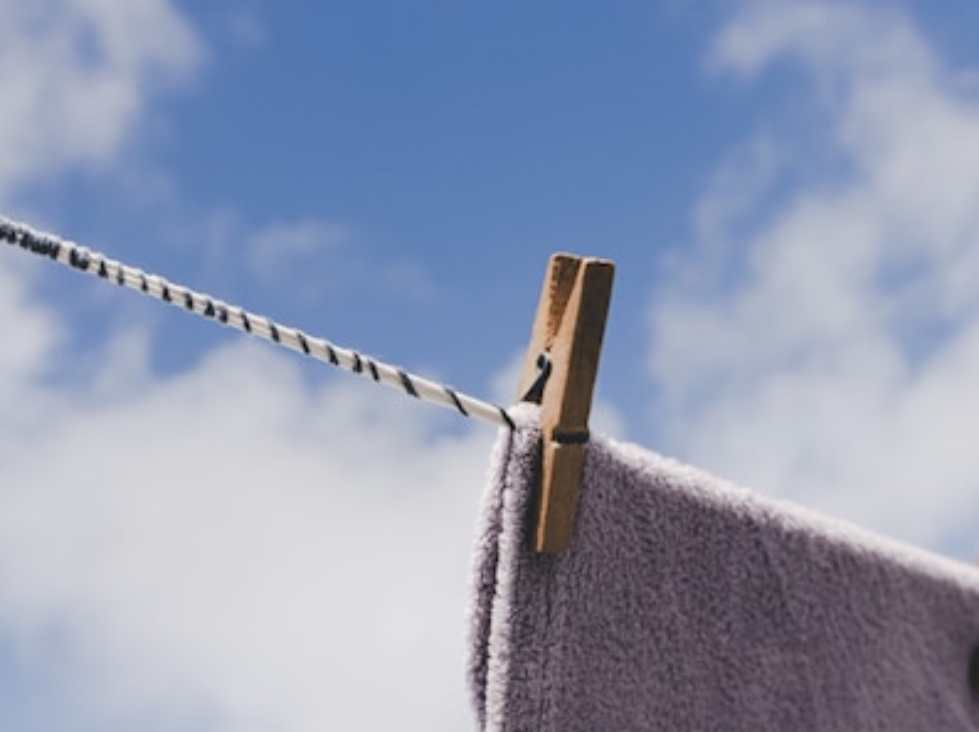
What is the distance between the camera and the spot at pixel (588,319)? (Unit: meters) around 0.463 m
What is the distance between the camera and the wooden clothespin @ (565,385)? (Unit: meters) around 0.466 m
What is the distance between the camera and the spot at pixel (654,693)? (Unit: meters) around 0.488 m
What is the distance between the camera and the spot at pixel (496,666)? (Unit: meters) around 0.464 m
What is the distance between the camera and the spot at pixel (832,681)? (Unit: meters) around 0.525 m
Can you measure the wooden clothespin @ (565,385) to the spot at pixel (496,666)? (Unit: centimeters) around 6.9 cm
